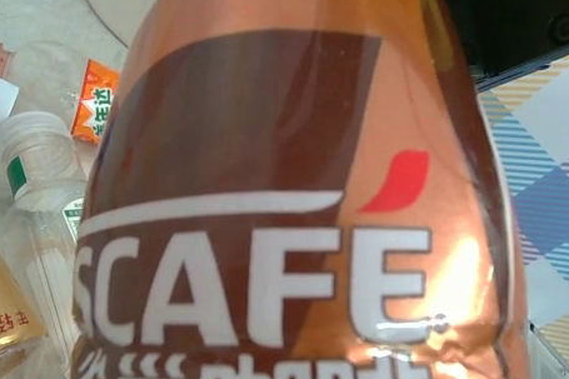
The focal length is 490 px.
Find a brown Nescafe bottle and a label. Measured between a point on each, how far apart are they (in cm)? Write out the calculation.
Brown Nescafe bottle: pixel (300, 287), depth: about 4.8 cm
Label: pixel (100, 84), depth: about 32.7 cm
Gap across the image: about 16.0 cm
Depth gap = 32.7 - 4.8 = 27.9 cm
Distance = sqrt(gap across the image^2 + depth gap^2) = sqrt(16.0^2 + 27.9^2) = 32.2 cm
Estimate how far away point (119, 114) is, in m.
0.062
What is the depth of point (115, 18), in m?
0.444
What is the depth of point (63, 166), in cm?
27.4
